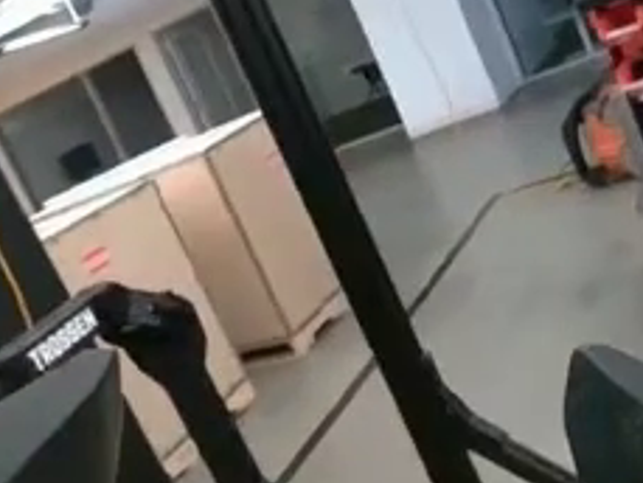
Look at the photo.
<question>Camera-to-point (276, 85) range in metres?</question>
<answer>Point (276, 85) sits about 0.77 meters away.</answer>
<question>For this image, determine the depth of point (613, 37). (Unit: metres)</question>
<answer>Point (613, 37) sits about 2.27 meters away.</answer>
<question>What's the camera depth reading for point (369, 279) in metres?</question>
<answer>About 0.82 meters from the camera.</answer>
